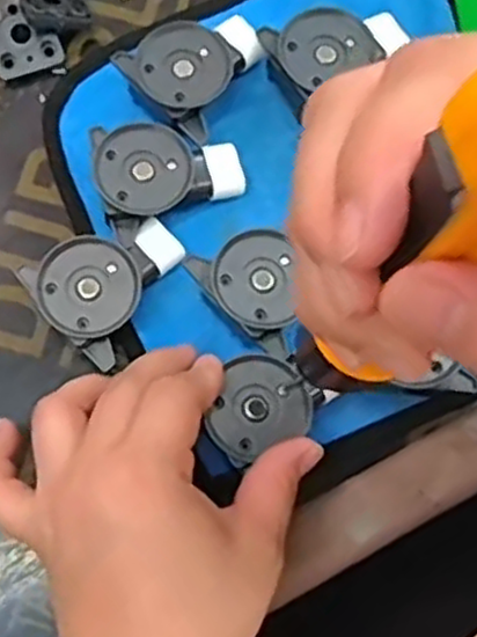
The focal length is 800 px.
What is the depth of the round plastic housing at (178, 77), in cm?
36.9
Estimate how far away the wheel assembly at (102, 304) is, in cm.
34.6
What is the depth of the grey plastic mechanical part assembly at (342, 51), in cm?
36.8
